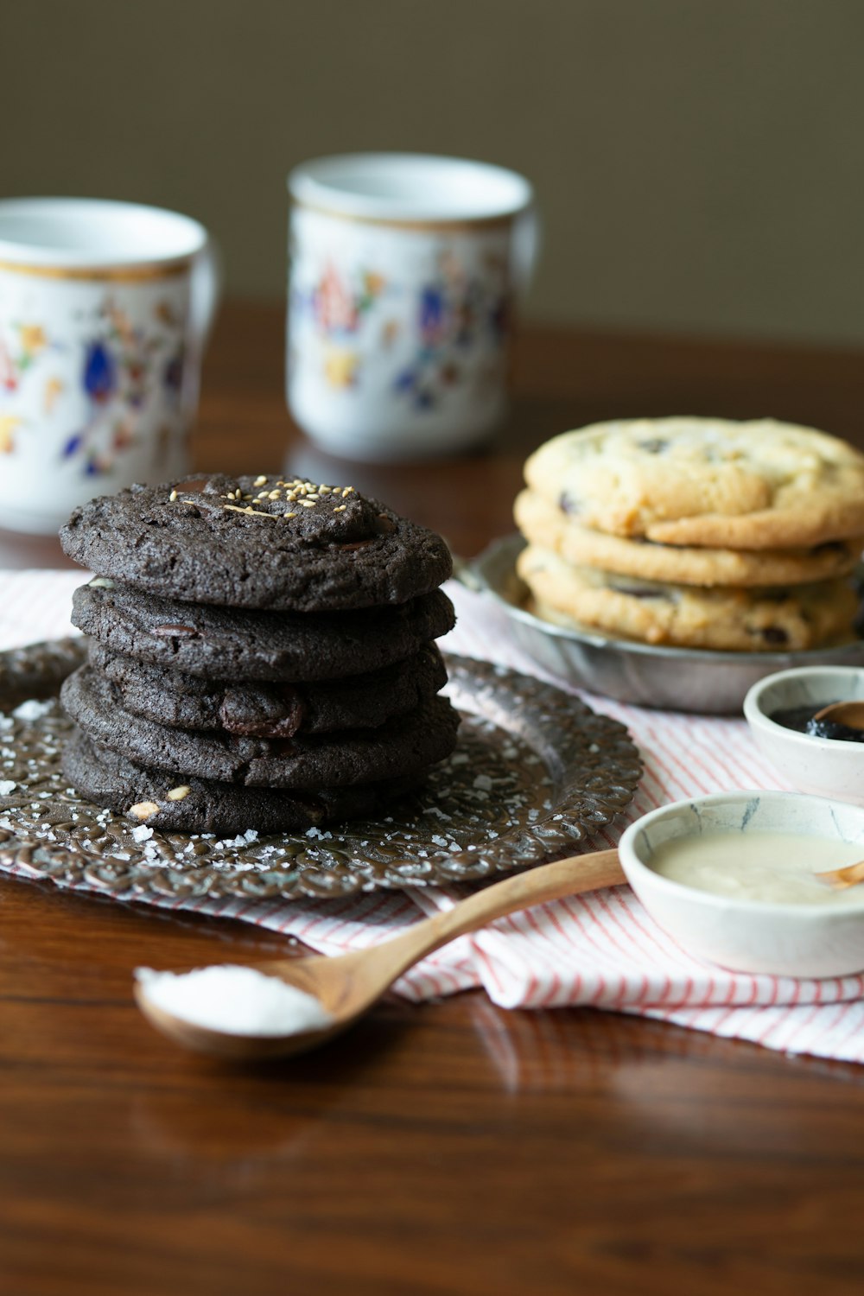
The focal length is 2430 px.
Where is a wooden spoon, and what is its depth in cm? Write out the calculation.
Position in the image: (388, 959)
Opposite edges: (186, 1045), (617, 858)
Span in the image = √((617 - 186)² + (1045 - 858)²) = 470 px
Physical span ≈ 9.7 cm
Distance = focal length × physical span / span in the image = 2430 × 9.7 / 470 = 50.2 cm
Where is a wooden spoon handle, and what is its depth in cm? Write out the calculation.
Position in the image: (498, 905)
Opposite edges: (378, 959), (615, 855)
Span in the image = √((615 - 378)² + (959 - 855)²) = 259 px
Physical span ≈ 5.6 cm
Distance = focal length × physical span / span in the image = 2430 × 5.6 / 259 = 52.5 cm
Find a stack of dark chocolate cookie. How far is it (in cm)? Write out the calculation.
Position in the image: (256, 655)
Opposite edges: (69, 678), (438, 655)
Span in the image = √((438 - 69)² + (678 - 655)²) = 370 px
Physical span ≈ 8.4 cm
Distance = focal length × physical span / span in the image = 2430 × 8.4 / 370 = 55.2 cm
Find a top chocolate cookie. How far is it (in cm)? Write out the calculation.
Position in the image: (258, 544)
Opposite edges: (60, 533), (448, 560)
Span in the image = √((448 - 60)² + (560 - 533)²) = 389 px
Physical span ≈ 8.9 cm
Distance = focal length × physical span / span in the image = 2430 × 8.9 / 389 = 55.6 cm
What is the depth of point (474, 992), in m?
0.512
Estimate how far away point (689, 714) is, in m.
0.676
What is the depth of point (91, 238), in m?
0.848
